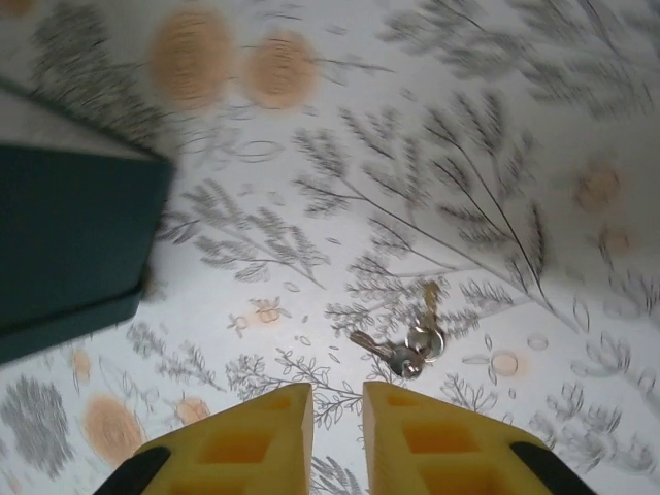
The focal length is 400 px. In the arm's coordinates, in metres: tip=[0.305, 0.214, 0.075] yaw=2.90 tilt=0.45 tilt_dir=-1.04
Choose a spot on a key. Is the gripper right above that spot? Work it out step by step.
Key: at (407, 353)
Spot straight below the gripper: (390, 315)
Error right in the image ≈ 0.007 m
Error up in the image ≈ -0.015 m
Image right, in the arm's axes = (cos(yaw), sin(yaw)) = (cos(2.90), sin(2.90)) = (-0.971, 0.239)
Image up, in the arm's axes = (-sin(yaw), cos(yaw)) = (-0.239, -0.971)
Move = error right · image right + error up · image up = 0.007 · (-0.971, 0.239) + (-0.015) · (-0.239, -0.971) = (-0.003, 0.016) m
Goal = tip + move = (0.305, 0.214) + (-0.003, 0.016) = (0.302, 0.230) m
Distance to move = √((-0.003)² + 0.016²) = 0.016 m
Lined up (within 0.02 m)? 0.016 < 0.02, so yes
